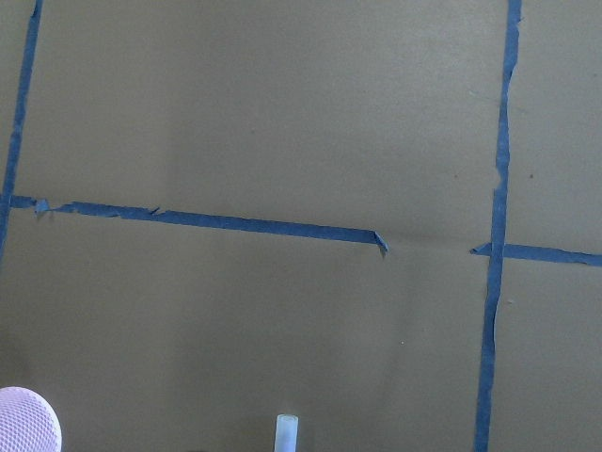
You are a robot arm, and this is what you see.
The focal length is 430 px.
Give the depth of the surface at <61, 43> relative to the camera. 373 millimeters, roughly.
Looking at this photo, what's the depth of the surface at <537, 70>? 334 millimeters.
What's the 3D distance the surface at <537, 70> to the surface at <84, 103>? approx 367 millimeters
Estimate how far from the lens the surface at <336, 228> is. It's 337 millimeters away.
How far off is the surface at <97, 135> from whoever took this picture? Depth: 362 millimeters.
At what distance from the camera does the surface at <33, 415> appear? 333 millimeters.
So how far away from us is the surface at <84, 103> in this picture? It's roughly 366 millimeters from the lens.
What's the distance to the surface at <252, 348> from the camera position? Close to 334 millimeters.
